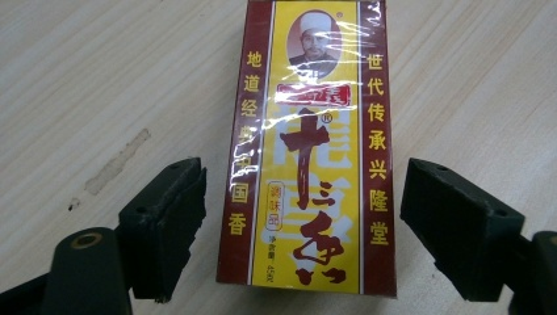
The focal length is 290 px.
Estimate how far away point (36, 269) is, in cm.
12.7
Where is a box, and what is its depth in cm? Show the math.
Position in the image: (308, 232)
Endpoints: (231, 148), (390, 148)
Span in the image = 390 - 231 = 159 px
Real span ≈ 5.7 cm
Depth = focal length × real span / span in the image = 290 × 5.7 / 159 = 10.4 cm
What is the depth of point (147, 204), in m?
0.07
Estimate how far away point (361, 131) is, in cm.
10.4
